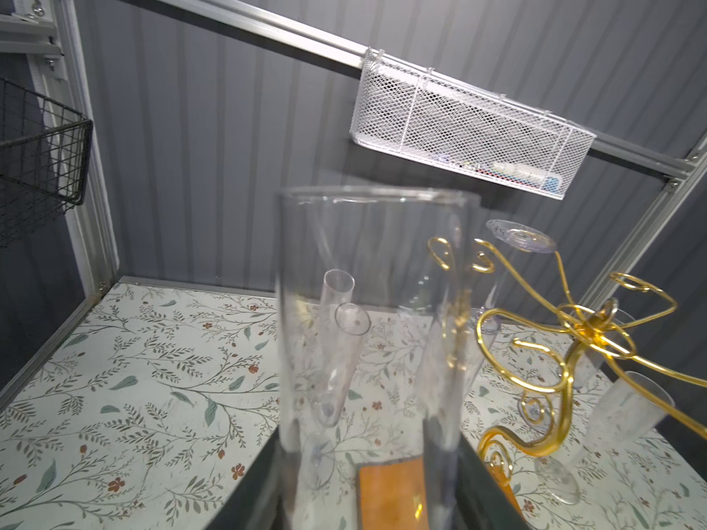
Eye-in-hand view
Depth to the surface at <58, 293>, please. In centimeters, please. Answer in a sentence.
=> Along the camera's viewing axis, the surface at <58, 293> is 52.9 centimeters out.
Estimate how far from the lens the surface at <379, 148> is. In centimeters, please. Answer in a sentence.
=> In camera coordinates, the surface at <379, 148> has a depth of 43.8 centimeters.
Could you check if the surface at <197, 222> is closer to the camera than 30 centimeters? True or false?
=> false
